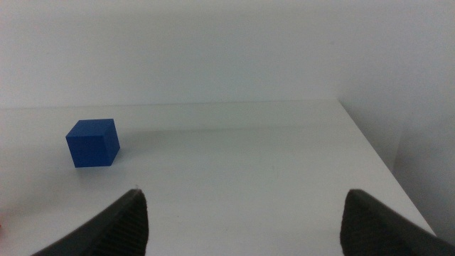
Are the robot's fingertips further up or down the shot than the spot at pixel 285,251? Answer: Up
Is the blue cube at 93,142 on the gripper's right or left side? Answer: Left
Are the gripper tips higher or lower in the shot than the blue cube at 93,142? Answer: Lower
